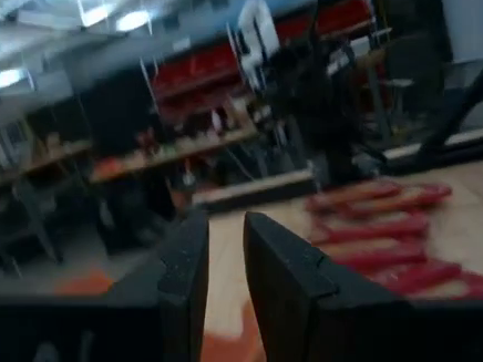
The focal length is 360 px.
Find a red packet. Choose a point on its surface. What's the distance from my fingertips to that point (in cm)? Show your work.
Where the fingertips would meet: at (231, 229), depth ≈ 11.0 cm
Red packet: at (379, 188), depth ≈ 61.4 cm
Ahead = object depth - fingertip depth = 61.4 - 11.0 = 50.4 cm
Right of the fingertips ≈ 30.1 cm
Down from the fingertips ≈ 1.9 cm
Total distance = sqrt(ahead^2 + right^2 + down^2) = sqrt(50.4^2 + 30.1^2 + 1.9^2) = 58.7 cm
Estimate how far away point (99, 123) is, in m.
4.635
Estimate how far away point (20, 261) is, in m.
4.447
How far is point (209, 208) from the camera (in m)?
0.853
